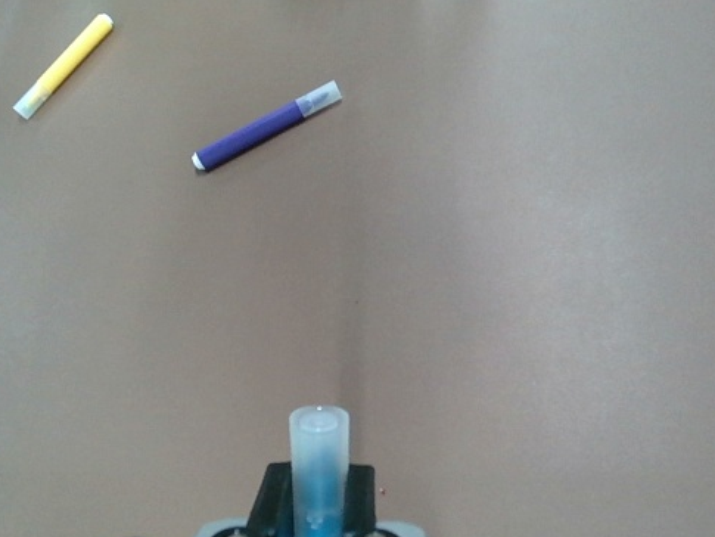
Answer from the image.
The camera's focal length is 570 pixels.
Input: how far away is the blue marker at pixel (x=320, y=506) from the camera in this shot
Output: Roughly 0.143 m.
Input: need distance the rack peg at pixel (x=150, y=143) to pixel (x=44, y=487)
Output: I don't see the rack peg anywhere in the frame.
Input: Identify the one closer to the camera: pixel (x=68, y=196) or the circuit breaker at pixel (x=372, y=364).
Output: I can't see the circuit breaker here.
